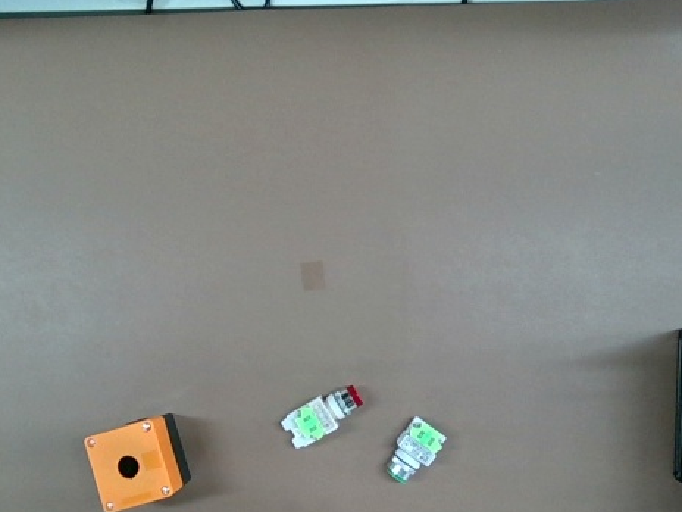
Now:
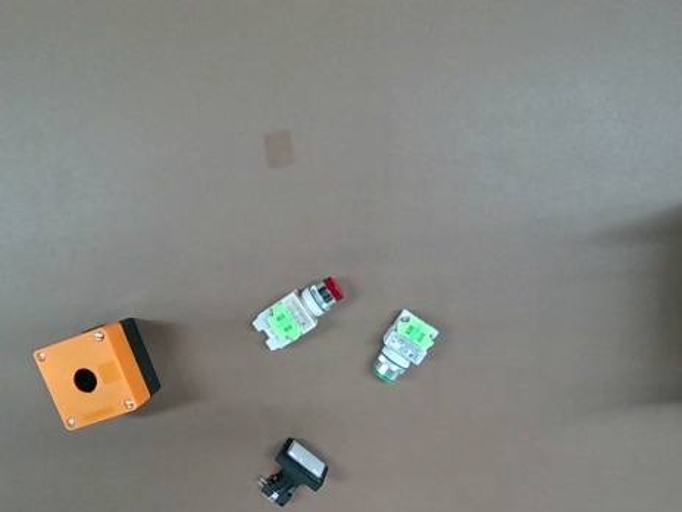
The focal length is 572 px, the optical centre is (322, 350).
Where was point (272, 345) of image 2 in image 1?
[298, 443]
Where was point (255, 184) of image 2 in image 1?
[290, 303]
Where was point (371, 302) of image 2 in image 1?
[386, 409]
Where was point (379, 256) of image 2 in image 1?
[395, 369]
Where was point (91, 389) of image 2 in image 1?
[133, 475]
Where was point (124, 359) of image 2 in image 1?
[165, 449]
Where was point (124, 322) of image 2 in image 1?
[165, 417]
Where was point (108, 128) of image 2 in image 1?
[169, 252]
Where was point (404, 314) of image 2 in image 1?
[416, 420]
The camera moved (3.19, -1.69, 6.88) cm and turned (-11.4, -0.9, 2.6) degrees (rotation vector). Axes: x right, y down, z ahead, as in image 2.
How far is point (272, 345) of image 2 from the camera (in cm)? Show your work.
Match in image 1: (298, 443)
Lens distortion: small
Corrected for the turn = (298, 443) rotated by (11.4, 0.9, -2.6) degrees = (309, 329)
Parallax in x = 309 - 272 = 37 px
Pixels from centre = 309 - 322 = -13 px
Depth = (focal length * move right - pixels from centre * move ahead) / parallax = (572 * 3.19 - (-13) * 6.88) / 37 = (1824.68 - (-89.44)) / 37 = 1914.12 / 37 = 51.7 cm
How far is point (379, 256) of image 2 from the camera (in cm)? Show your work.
Match in image 1: (395, 369)
Lens distortion: small
Corrected for the turn = (395, 369) rotated by (11.4, 0.9, -2.6) degrees = (403, 251)
Parallax in x = 403 - 379 = 24 px
Pixels from centre = 403 - 322 = 81 px
Depth = (focal length * move right - pixels from centre * move ahead) / parallax = (572 * 3.19 - 81 * 6.88) / 24 = (1824.68 - 557.28) / 24 = 1267.4 / 24 = 52.8 cm
